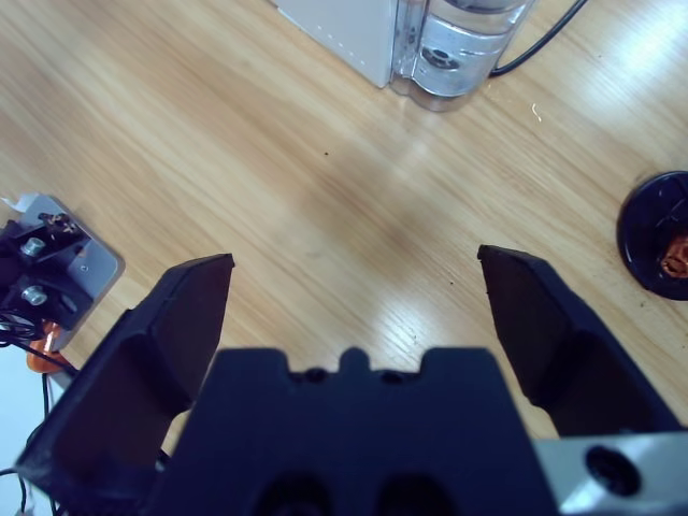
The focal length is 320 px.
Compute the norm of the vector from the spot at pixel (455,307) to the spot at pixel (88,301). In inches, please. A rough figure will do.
13 inches
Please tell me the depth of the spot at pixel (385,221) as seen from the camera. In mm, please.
285 millimetres
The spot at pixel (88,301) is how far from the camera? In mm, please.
289 millimetres
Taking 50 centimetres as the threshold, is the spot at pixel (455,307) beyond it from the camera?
No
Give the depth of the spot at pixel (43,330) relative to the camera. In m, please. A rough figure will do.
0.28 metres
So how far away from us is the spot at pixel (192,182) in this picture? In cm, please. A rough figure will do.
29 centimetres
